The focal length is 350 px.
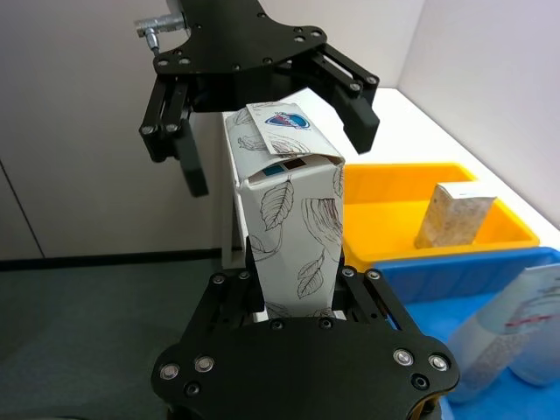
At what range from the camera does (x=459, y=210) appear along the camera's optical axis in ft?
1.310

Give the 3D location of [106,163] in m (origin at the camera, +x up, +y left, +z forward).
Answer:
(0.131, 0.503, 0.981)

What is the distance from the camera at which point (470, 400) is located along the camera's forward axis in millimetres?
324

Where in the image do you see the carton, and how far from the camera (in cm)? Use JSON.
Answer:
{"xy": [290, 227], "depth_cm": 11.5}

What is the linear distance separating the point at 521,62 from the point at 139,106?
2.753 ft

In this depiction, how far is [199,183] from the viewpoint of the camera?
0.504 feet

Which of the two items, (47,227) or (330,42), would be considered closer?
(330,42)

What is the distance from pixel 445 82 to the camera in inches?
30.53

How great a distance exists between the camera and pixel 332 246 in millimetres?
125

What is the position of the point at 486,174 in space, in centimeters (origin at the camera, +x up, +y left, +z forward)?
(6.5, -39.1, 65.1)

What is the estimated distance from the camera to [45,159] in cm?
94.8

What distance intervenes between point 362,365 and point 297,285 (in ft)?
0.128

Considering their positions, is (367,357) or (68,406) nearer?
(367,357)

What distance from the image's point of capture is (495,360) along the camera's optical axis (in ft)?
0.882

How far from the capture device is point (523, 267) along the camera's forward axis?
0.410 m

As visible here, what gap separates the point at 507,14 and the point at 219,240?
1.002m

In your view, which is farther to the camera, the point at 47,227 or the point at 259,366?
the point at 47,227

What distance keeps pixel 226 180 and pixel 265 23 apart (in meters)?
0.877
